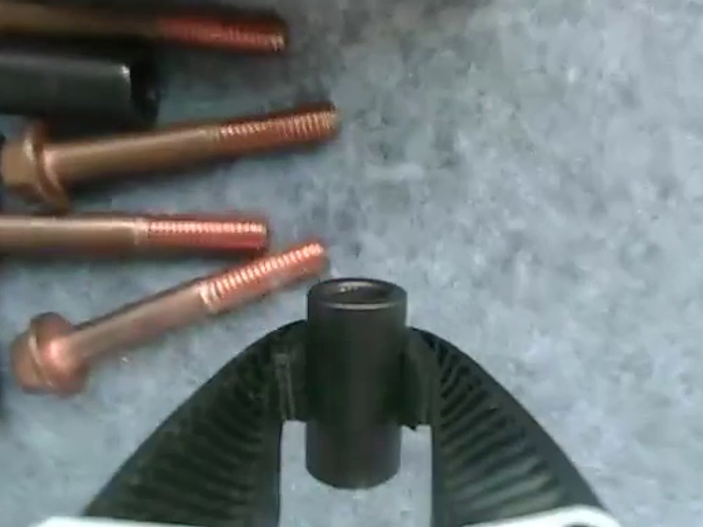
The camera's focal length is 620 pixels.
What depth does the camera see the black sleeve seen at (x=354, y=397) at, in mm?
I'd estimate 112 millimeters.
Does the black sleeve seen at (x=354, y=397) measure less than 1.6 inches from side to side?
Yep.
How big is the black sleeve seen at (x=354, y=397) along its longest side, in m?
I'd guess 0.039 meters.
